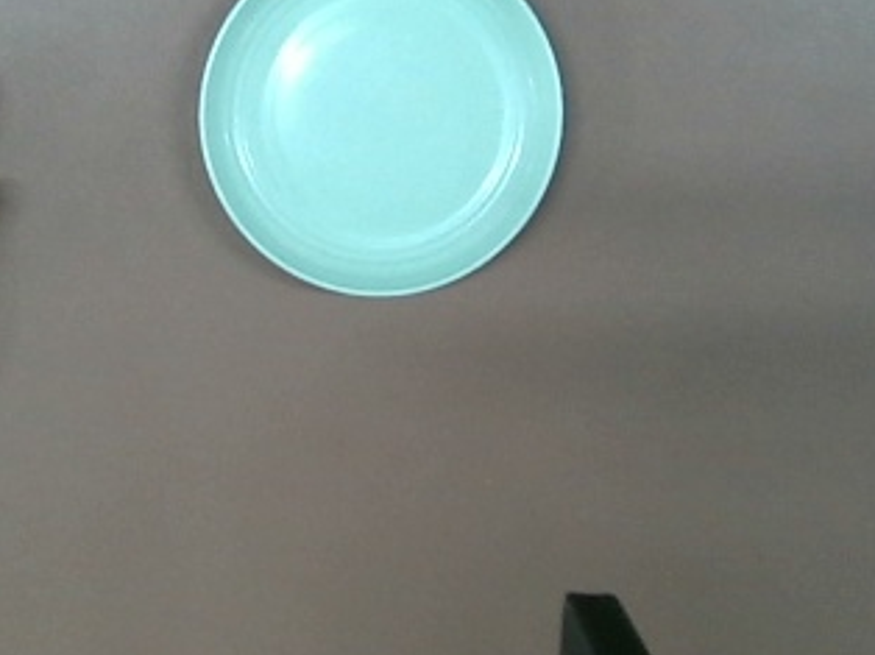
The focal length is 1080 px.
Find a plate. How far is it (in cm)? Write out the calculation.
Pixel: (380, 101)
Opposite edges: (202, 112), (561, 112)
Size in the image = 561 − 202 = 359 px
Actual size ≈ 19.8 cm
Distance = focal length × actual size ÷ size in the image = 1080 × 19.8 ÷ 359 = 59.6 cm
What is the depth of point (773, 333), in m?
0.632
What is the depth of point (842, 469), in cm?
64.5
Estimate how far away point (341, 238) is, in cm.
61.9
